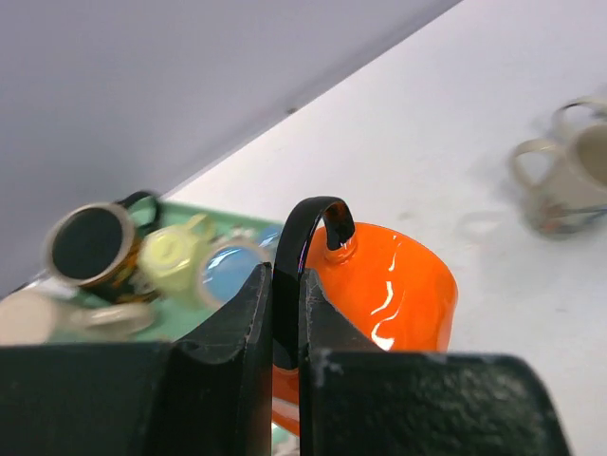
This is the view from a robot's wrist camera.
Work out how far point (x=87, y=249) is from the camera's viewpoint.
a) 9.0 in
b) 16.4 in
b)
How far away from the viewer does point (x=140, y=310) sit?
a) 35.9 in
b) 4.0 in
c) 17.2 in
d) 8.3 in
c)
What's nearer the camera in this picture, point (x=579, y=89) or point (x=53, y=301)?
a) point (x=53, y=301)
b) point (x=579, y=89)
a)
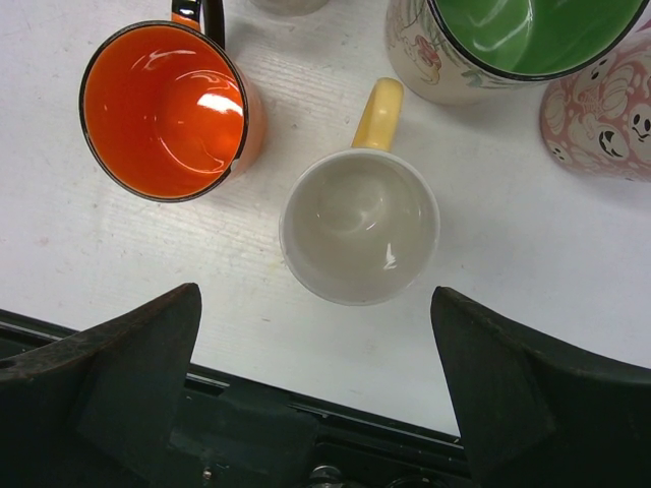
Work out how far point (x=500, y=86) is from the camera's viewpoint.
a) 7.6 in
b) 16.7 in
c) 36.7 in
a)
How far away from the viewer does point (x=560, y=205) sit?
a) 11.7 in
b) 5.6 in
a)
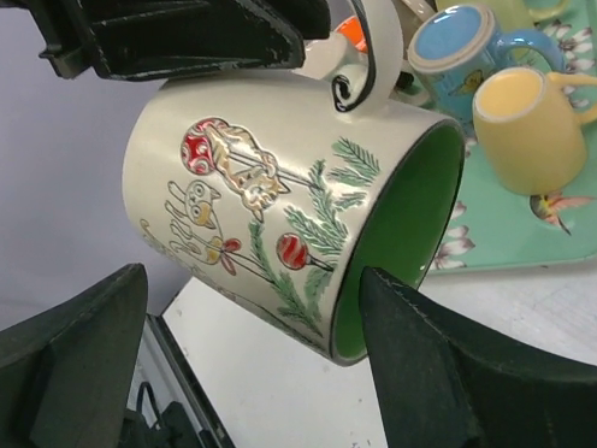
Work out how far point (x=451, y=288) is from the camera's viewpoint.
a) 18.4 in
b) 8.4 in
c) 1.7 in
d) 3.8 in
a)
How far away from the viewer does point (x=164, y=13) sit?
a) 12.7 in
b) 6.8 in
b)
